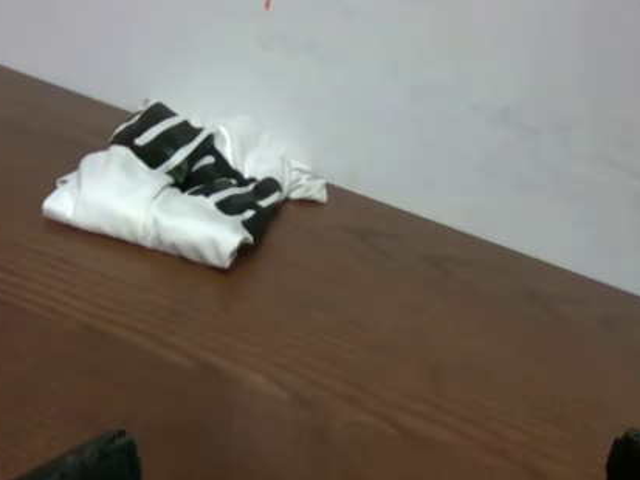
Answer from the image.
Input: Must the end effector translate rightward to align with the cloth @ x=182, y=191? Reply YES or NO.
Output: NO
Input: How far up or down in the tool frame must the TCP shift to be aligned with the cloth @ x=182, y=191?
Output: down 4.7 cm
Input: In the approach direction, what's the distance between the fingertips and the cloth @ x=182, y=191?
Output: 34.1 cm
